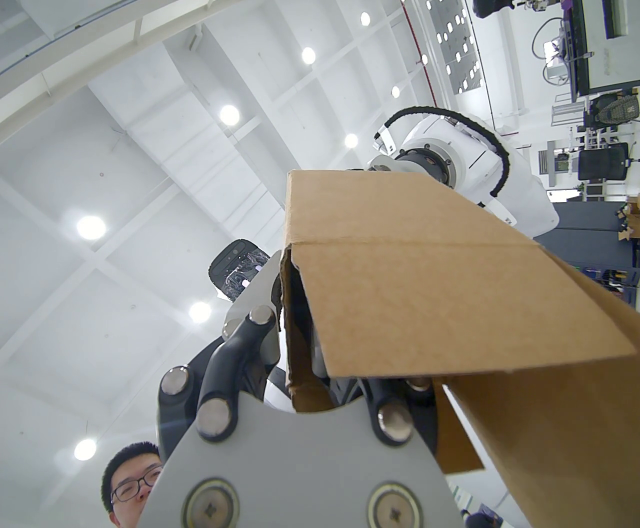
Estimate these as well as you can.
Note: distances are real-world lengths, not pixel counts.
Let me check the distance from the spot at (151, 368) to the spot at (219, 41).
That's roughly 445.6 centimeters.
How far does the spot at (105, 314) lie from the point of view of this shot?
Approximately 276.8 centimeters.
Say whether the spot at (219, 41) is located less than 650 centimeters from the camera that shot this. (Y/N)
Y
